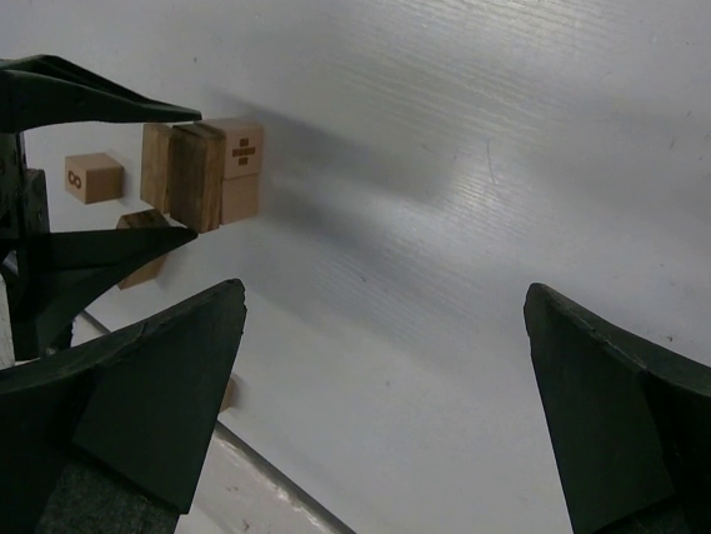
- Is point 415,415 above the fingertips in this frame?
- no
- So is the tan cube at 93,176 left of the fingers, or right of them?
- left
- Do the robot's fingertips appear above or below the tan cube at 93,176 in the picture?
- below
